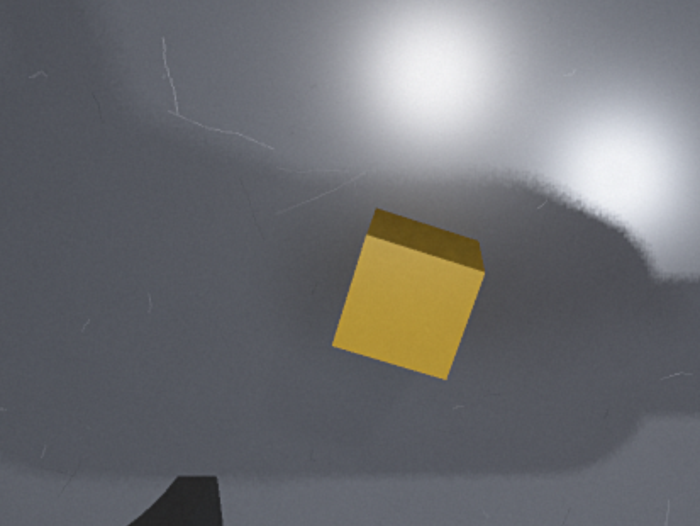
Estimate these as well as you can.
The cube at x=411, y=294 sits 15 cm from the camera.
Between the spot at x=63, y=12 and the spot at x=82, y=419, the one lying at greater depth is the spot at x=82, y=419.
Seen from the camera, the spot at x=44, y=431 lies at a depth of 20 cm.
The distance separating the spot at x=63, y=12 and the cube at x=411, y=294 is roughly 9 cm.
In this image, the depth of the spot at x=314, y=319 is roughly 18 cm.
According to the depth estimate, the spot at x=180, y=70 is 17 cm from the camera.
